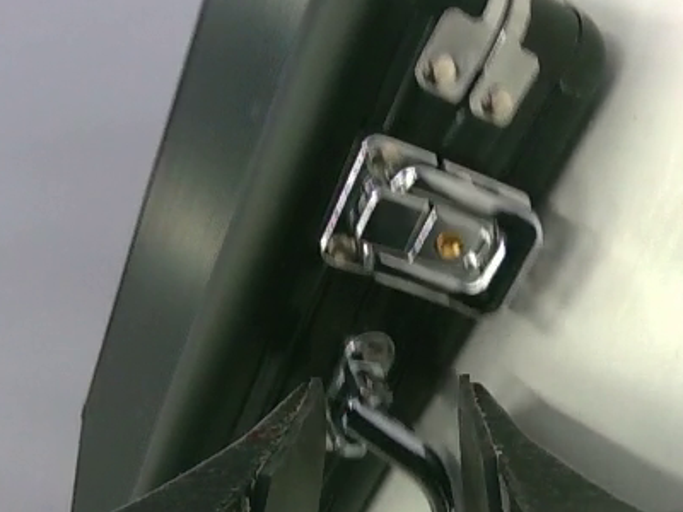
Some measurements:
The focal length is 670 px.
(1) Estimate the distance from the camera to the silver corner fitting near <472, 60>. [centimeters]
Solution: 12.6
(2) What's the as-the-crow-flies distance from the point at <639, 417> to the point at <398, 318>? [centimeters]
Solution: 5.8
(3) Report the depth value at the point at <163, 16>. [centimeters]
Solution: 42.6
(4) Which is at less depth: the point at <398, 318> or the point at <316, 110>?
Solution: point at <316, 110>
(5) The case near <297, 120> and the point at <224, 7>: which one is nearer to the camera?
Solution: case near <297, 120>
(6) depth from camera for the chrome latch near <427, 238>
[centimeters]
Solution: 13.5
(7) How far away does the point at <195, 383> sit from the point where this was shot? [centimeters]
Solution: 15.7
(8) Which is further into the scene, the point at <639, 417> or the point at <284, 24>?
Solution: point at <284, 24>
